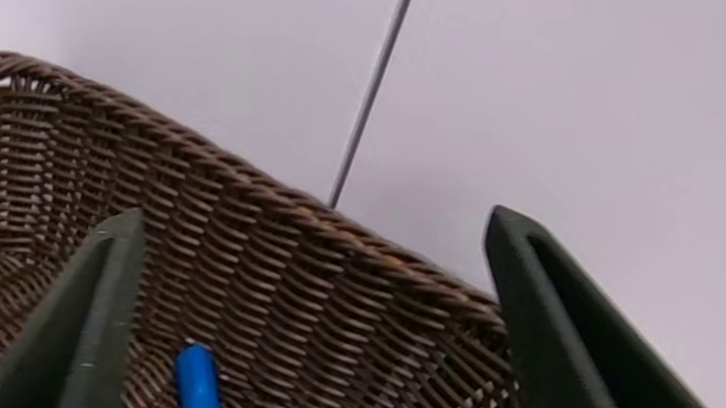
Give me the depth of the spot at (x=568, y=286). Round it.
Approx. 12 cm.
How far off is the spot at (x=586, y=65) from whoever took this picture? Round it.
Approx. 24 cm.
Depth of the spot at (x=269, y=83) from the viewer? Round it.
Approx. 29 cm.
